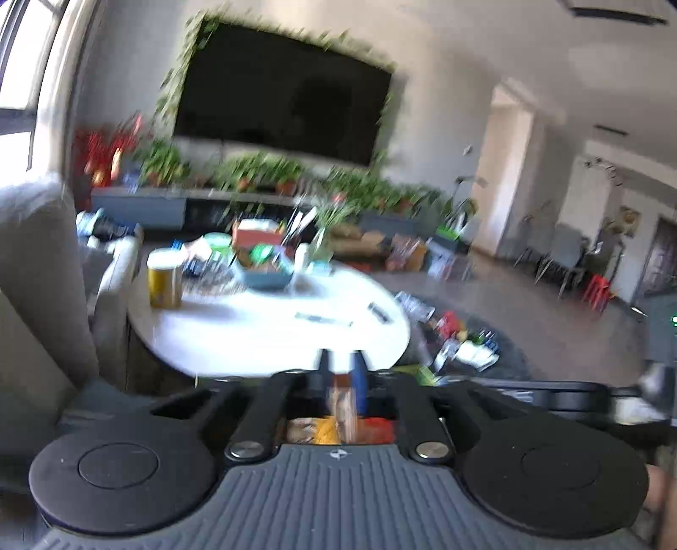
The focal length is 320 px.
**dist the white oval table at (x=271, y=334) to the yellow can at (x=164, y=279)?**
about 0.25 metres

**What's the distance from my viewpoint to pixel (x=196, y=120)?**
about 1.69 metres

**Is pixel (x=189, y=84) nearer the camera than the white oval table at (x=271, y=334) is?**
no

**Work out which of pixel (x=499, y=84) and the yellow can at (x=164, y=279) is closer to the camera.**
the yellow can at (x=164, y=279)

